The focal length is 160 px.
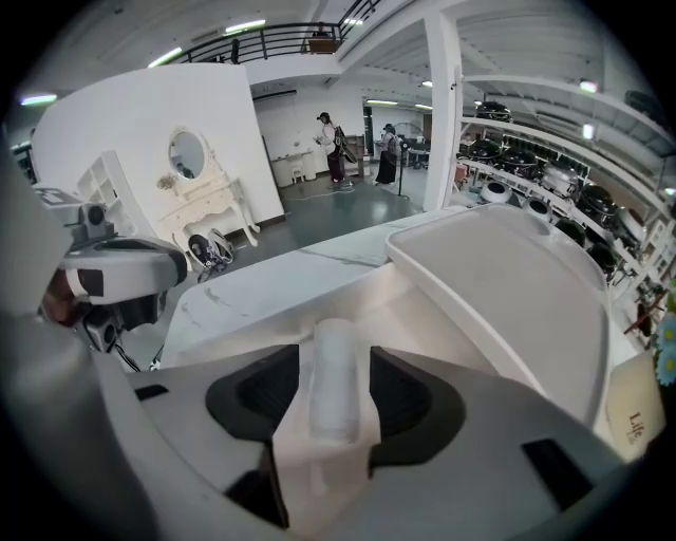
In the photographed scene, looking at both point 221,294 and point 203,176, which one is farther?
point 203,176

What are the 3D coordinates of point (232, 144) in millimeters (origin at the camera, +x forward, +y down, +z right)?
(1374, -1439, -1187)

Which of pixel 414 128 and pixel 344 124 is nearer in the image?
pixel 344 124

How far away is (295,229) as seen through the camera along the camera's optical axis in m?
2.017

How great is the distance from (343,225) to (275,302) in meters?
1.845

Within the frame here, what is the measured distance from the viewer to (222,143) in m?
1.313

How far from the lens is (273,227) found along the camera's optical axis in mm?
2157

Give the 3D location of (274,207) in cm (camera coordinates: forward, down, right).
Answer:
(205.1, -84.7, -85.3)

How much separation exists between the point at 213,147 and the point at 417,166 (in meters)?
6.138

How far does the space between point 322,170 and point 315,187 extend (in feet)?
4.465

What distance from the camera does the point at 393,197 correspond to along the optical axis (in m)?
2.457

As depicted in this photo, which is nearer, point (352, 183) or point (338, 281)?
point (338, 281)

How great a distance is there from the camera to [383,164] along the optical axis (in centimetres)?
316.1

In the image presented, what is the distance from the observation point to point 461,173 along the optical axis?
3197 millimetres

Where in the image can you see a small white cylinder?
(335,380)

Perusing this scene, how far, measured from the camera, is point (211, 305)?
21.1cm

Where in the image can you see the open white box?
[423,300]

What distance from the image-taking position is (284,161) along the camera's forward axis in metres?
3.753

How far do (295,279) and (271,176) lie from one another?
2.103 m
